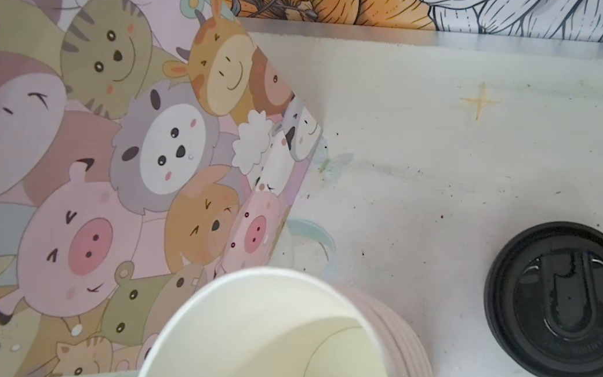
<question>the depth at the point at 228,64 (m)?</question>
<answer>Around 0.257 metres</answer>
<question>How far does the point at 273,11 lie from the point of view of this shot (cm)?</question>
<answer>Around 46.5 centimetres</answer>
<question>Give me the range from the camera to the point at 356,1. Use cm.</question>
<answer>Around 39.5 centimetres</answer>
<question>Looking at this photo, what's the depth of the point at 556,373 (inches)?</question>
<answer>Around 7.9 inches</answer>
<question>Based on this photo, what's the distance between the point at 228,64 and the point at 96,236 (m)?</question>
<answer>Around 0.114 metres</answer>
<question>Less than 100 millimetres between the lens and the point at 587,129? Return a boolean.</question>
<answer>False</answer>
